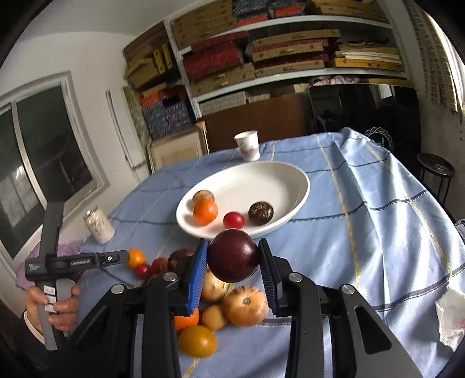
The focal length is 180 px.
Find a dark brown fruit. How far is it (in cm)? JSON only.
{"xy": [233, 259], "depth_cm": 10.7}
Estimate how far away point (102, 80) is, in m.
1.046
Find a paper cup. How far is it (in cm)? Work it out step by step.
Position in the image: (247, 139)
Edges: (238, 147), (258, 145)
Size in pixels = sqrt((258 - 238)**2 + (147 - 145)**2) = 20 px
Physical size ~ 6.2 cm
Depth = focal length * physical size / size in pixels = 180 * 6.2 / 20 = 55.8 cm
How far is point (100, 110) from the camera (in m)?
1.103
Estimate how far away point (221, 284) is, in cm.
18.2
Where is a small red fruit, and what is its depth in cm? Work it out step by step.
Position in the image: (233, 219)
Edges: (223, 219), (244, 220)
Size in pixels = sqrt((244 - 223)**2 + (220 - 219)**2) = 21 px
Physical size ~ 3.3 cm
Depth = focal length * physical size / size in pixels = 180 * 3.3 / 21 = 28.3 cm
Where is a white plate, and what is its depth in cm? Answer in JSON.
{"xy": [281, 184], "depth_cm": 36.5}
